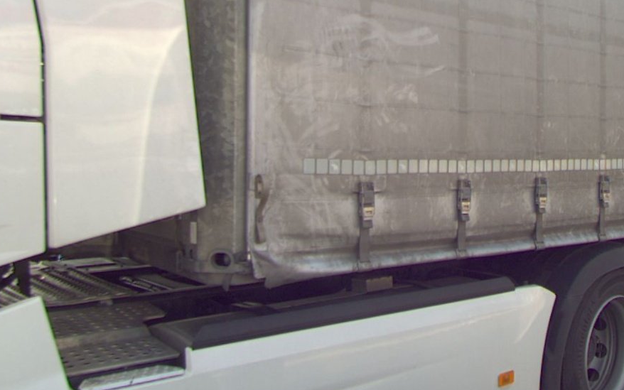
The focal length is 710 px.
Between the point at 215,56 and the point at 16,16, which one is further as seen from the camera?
the point at 215,56

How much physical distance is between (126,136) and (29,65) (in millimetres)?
313

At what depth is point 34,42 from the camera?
6.36 feet

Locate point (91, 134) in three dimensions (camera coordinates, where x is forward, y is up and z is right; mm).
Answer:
(2034, 166, -617)

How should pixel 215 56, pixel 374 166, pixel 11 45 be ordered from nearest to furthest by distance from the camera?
pixel 11 45, pixel 215 56, pixel 374 166

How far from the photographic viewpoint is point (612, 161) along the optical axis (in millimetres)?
3387

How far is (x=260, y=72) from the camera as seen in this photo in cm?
233

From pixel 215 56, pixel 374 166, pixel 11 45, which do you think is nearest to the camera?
pixel 11 45

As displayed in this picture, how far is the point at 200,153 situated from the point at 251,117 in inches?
8.7

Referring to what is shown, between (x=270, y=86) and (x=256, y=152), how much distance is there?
0.71ft

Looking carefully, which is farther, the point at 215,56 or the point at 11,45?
the point at 215,56

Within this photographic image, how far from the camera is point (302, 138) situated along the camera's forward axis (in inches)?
93.9

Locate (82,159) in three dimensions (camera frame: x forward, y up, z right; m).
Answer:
(2.02, 0.10, -0.64)

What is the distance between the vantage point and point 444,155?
2637mm

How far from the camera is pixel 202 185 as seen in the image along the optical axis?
2.15 m

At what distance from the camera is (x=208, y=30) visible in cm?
229

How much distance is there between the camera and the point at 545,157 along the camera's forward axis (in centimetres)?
304

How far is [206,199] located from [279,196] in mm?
235

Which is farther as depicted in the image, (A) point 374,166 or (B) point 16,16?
(A) point 374,166

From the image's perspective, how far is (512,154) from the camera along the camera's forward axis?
2.94 m

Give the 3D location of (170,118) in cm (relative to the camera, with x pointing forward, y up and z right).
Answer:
(212, 22, -41)

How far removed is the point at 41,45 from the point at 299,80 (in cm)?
80

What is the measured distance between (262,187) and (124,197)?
1.45 ft
